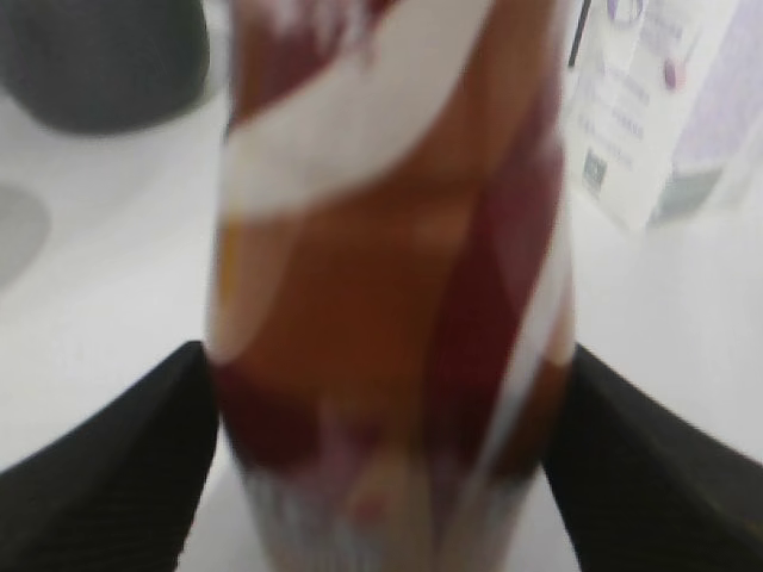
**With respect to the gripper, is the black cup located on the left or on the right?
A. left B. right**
A

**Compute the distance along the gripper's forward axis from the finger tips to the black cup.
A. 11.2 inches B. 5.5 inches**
B

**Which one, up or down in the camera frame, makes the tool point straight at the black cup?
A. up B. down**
A

